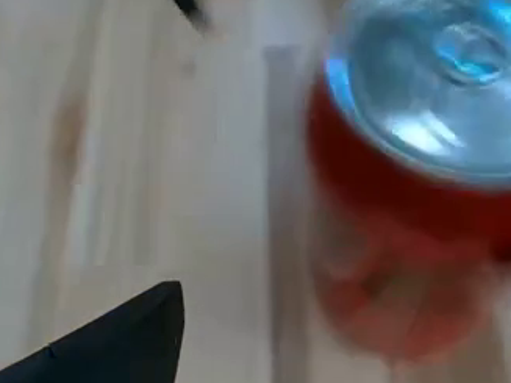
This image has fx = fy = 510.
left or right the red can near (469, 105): right
